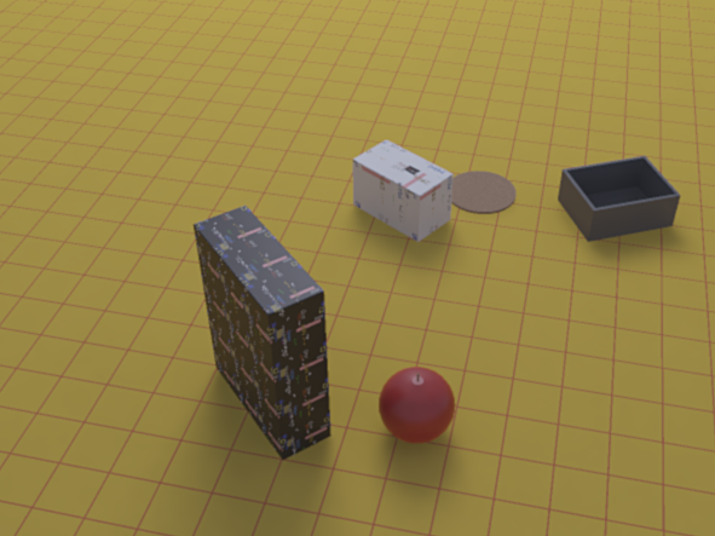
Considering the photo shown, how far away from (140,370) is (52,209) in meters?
0.35

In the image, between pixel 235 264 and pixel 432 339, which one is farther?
pixel 432 339

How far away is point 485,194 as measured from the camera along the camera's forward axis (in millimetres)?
1294

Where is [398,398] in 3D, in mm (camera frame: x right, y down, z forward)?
(41, 131, 928)

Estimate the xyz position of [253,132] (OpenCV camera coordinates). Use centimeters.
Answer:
(-16.0, -20.8, 142.8)

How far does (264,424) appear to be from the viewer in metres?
0.96

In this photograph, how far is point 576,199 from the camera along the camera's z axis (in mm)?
1227

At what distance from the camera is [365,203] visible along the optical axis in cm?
126.2

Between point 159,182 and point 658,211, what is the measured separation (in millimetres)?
694

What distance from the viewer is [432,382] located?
3.069 feet

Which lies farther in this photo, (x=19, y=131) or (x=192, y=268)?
(x=19, y=131)

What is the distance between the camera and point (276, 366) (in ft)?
2.83

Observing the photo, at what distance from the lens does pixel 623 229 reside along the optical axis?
121.9 cm

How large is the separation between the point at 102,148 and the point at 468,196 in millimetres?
554

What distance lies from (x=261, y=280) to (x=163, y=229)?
1.423 ft

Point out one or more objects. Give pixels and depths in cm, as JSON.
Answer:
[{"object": "bin", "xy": [617, 190], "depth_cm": 129.9}, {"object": "coaster", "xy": [482, 192], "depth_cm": 129.6}, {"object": "box", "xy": [402, 190], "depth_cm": 119.1}]

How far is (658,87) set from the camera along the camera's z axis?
1.52m

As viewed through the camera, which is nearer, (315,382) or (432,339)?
(315,382)
